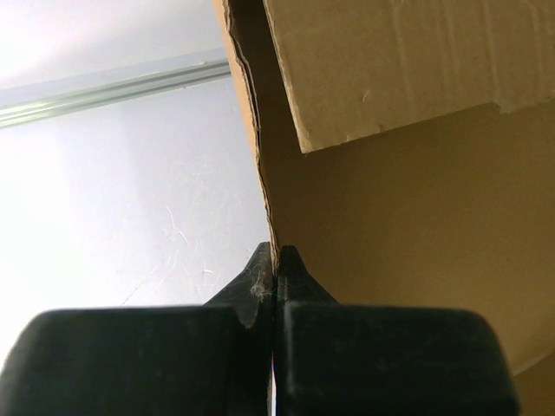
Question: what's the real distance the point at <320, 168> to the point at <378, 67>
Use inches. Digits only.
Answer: 3.2

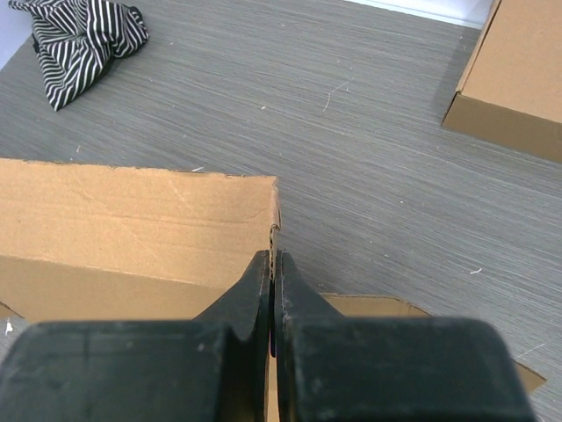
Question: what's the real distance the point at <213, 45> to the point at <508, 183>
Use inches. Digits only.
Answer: 17.0

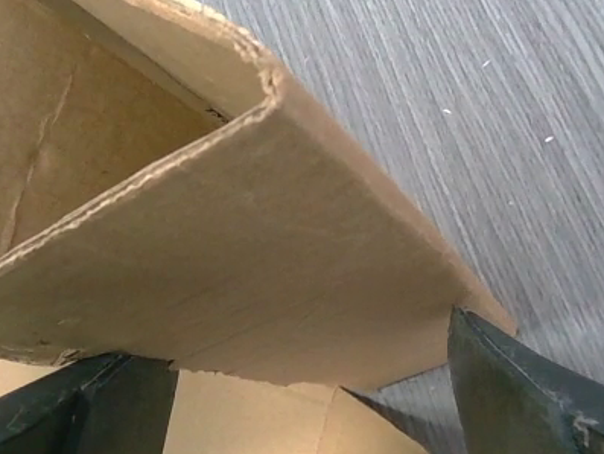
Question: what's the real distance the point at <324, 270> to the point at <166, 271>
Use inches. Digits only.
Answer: 1.2

